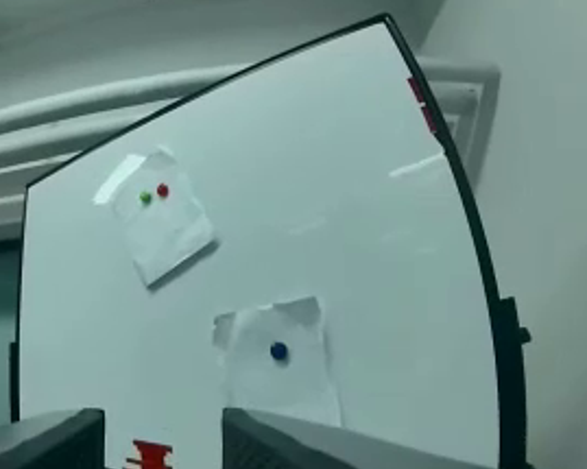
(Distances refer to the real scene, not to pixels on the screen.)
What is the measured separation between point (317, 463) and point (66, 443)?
6.7cm

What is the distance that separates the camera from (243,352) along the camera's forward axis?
0.582 meters

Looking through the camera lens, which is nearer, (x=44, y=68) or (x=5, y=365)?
(x=5, y=365)

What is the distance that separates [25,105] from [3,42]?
1.478 metres

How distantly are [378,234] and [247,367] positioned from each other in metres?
0.323

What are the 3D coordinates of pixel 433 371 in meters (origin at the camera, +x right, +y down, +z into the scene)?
(0.222, 0.202, 0.502)

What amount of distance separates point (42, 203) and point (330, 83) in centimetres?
93.4

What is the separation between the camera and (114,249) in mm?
723

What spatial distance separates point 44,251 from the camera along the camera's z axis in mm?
806

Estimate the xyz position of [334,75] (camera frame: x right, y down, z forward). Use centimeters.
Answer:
(9.7, -32.0, 66.8)

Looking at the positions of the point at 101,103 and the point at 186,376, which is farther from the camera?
the point at 101,103

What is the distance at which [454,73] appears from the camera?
1.506 metres

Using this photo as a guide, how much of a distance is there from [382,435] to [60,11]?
9.256ft

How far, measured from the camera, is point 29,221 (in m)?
0.867

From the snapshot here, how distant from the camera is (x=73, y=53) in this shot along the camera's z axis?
5.603ft

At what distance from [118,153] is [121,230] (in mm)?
232

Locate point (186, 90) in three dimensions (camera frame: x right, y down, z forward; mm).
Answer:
(-373, -552, 1146)

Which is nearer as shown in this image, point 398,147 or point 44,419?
point 44,419

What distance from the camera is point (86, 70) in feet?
5.552

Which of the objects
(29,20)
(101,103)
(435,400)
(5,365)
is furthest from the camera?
(29,20)

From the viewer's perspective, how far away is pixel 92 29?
5.853 feet

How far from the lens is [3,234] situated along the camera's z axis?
1.469 metres

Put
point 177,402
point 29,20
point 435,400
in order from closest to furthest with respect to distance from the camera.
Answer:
point 435,400 → point 177,402 → point 29,20
